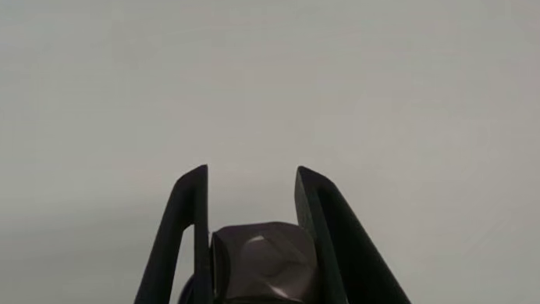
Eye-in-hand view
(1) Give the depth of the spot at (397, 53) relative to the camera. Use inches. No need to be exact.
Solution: About 10 inches
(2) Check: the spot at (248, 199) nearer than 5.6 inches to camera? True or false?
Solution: False
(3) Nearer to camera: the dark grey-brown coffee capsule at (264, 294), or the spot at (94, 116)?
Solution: The dark grey-brown coffee capsule at (264, 294)
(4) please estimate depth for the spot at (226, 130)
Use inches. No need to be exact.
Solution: About 10 inches
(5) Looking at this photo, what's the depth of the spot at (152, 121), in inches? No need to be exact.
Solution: About 9 inches
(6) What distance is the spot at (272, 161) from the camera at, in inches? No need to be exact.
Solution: About 10 inches
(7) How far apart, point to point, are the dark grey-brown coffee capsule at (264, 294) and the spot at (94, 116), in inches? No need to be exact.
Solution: About 7 inches
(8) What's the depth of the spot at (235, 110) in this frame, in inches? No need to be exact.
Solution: About 10 inches
